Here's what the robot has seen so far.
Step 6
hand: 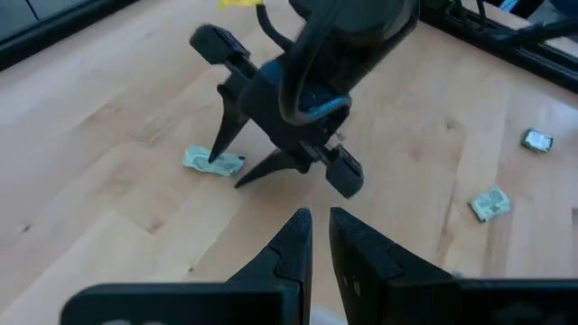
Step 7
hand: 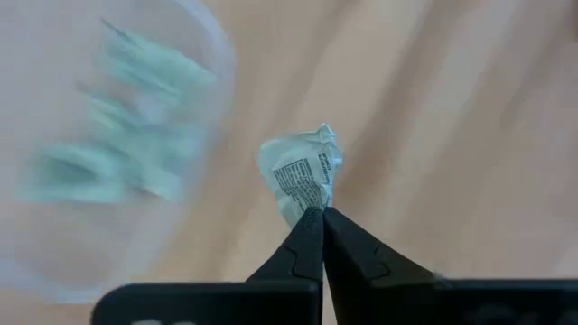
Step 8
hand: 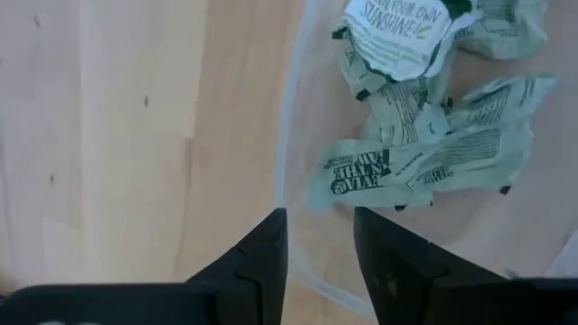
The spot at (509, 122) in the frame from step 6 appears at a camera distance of 41.6 cm.
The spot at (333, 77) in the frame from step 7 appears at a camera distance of 16.0 cm.
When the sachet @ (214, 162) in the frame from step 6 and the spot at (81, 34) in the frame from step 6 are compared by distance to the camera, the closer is the sachet @ (214, 162) in the frame from step 6.
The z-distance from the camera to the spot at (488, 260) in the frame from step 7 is 17.0 cm.
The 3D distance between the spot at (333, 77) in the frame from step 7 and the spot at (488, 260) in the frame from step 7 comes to 14.0 cm.
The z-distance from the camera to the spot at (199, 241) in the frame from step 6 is 25.4 cm.
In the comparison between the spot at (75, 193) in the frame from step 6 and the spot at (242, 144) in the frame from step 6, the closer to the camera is the spot at (75, 193) in the frame from step 6.
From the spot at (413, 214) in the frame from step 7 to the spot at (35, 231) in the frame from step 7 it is 21.7 cm.
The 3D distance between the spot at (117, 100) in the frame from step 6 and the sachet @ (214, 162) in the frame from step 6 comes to 13.7 cm.
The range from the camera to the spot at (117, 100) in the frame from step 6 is 32.0 cm.
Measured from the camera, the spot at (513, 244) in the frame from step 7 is 17.0 cm away.
